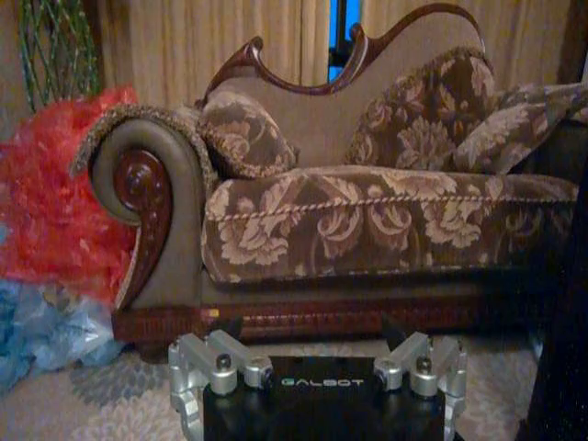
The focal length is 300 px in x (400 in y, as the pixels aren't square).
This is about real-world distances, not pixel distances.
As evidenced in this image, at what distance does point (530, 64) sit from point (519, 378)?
2586 millimetres

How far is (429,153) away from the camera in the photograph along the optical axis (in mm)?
1487

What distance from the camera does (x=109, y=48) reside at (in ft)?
6.951

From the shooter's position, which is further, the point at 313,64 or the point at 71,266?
the point at 313,64

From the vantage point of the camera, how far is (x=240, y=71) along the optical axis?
1.687 meters

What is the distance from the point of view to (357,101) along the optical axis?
5.675ft

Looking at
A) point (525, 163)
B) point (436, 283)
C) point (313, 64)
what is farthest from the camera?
point (313, 64)

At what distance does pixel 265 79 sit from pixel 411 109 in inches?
31.58

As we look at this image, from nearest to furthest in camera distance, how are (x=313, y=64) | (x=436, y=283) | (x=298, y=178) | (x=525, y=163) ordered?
(x=298, y=178) < (x=436, y=283) < (x=525, y=163) < (x=313, y=64)

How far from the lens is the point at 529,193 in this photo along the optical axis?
3.187 feet

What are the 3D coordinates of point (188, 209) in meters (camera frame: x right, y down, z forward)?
(-0.325, -0.030, 0.886)

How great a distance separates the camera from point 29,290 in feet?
2.964

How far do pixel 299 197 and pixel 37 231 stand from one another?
0.834m

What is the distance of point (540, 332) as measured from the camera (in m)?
1.163

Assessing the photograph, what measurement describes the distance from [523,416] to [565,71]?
2.832 m

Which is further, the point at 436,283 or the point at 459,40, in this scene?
the point at 459,40

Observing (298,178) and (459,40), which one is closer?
(298,178)

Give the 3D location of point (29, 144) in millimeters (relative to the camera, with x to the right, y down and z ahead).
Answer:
(-1016, -223, 1123)

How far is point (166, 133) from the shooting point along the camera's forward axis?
2.777ft

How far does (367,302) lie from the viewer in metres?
1.025

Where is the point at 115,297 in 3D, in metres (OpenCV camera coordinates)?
(-0.582, 0.176, 0.944)

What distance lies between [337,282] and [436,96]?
1.008 meters

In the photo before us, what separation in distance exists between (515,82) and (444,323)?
8.254ft
